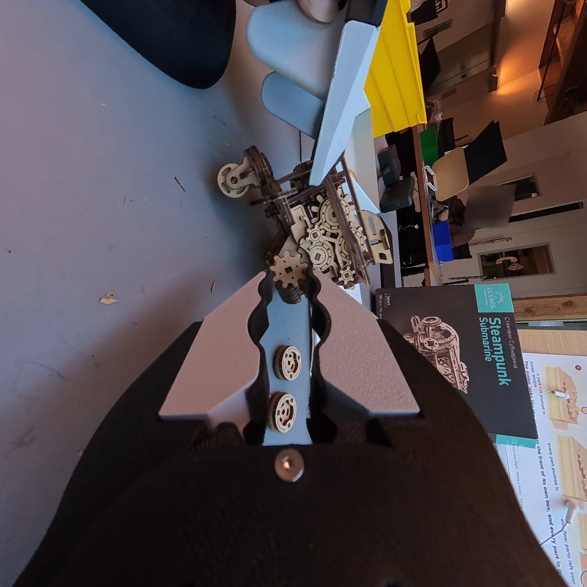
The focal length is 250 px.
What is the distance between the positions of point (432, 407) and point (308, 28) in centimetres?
16.1

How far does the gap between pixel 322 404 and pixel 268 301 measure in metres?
0.07

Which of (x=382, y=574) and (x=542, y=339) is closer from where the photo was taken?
(x=382, y=574)

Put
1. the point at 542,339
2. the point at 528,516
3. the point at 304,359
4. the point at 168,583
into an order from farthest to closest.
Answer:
the point at 542,339 > the point at 528,516 > the point at 304,359 > the point at 168,583

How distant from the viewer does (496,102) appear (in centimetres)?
464.2

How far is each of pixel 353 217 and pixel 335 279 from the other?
0.136ft

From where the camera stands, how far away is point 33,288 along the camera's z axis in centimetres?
8.7

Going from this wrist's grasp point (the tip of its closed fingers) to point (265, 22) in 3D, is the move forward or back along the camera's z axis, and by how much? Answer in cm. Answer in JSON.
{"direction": "back", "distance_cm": 4.1}

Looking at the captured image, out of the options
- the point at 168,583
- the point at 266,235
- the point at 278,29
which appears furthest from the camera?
the point at 266,235

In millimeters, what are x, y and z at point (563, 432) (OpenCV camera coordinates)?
(352, 180, 320)

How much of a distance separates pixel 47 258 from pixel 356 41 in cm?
15.1

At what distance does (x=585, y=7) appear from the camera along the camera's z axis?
345.4 centimetres

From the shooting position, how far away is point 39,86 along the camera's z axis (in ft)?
0.31

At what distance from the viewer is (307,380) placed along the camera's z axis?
222mm

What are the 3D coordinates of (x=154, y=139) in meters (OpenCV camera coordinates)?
(-0.073, -0.081, 0.130)

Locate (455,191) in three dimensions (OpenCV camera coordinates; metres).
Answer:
(1.185, -0.744, 1.802)

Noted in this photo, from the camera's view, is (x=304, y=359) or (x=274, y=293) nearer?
(x=274, y=293)

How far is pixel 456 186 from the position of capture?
1.80 metres

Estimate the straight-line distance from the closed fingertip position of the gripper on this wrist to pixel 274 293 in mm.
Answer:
48

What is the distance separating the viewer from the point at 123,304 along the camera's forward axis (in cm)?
11.0

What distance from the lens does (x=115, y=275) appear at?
0.355ft

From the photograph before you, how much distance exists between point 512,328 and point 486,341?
0.04m

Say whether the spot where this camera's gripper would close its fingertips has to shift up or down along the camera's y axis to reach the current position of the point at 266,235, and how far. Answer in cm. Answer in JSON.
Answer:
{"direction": "up", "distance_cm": 3.3}

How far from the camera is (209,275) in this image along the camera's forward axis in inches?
5.87

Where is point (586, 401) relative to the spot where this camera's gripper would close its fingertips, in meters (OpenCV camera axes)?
(0.385, 0.155, 0.169)

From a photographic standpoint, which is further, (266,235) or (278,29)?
(266,235)

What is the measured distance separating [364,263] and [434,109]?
2866 millimetres
